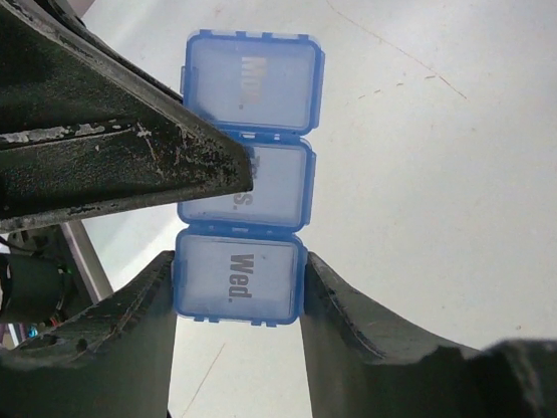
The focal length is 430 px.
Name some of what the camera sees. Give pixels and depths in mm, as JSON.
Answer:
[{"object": "blue pillbox", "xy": [251, 68], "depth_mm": 123}]

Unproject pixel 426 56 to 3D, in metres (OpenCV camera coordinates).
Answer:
(0.098, -0.102, 0.299)

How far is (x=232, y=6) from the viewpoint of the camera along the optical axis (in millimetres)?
387

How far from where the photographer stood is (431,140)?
287 millimetres

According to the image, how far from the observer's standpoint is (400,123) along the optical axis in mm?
298

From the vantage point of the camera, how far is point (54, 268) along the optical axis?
390 millimetres

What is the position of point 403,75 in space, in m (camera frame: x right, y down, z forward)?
(0.085, -0.091, 0.304)

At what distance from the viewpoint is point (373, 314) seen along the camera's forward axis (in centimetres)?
9.3

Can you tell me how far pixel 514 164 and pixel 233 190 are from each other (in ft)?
0.681

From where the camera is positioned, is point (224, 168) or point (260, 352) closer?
point (224, 168)

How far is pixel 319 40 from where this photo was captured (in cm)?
33.9

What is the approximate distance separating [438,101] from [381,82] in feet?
0.136

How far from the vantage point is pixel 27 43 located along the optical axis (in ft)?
0.353

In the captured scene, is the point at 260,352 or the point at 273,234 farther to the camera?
the point at 260,352

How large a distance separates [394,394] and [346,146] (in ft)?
0.869

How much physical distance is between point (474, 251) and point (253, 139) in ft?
0.622

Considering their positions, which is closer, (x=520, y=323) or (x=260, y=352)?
(x=520, y=323)

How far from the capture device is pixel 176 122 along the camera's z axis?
11.6 centimetres
